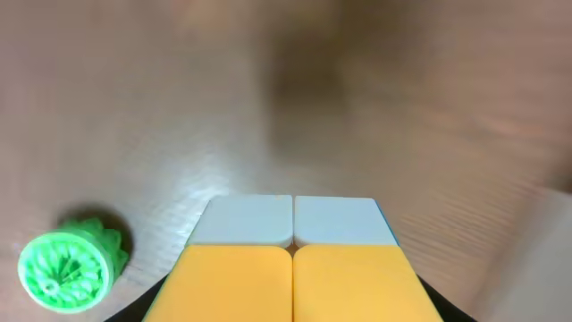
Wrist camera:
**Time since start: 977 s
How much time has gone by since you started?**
977 seconds have gone by since I started.

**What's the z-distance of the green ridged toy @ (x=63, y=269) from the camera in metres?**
0.173

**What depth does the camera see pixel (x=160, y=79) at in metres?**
0.183

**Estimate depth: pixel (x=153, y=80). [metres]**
0.183

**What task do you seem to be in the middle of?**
Possibly reaching to pick something up

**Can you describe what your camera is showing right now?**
My yellow and pale grey gripper fingers are above a blurry brown surface, with a small green ridged object at the lower left and something pale at the right edge.

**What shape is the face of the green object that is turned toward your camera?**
Its face is round.

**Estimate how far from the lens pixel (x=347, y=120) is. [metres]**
0.197

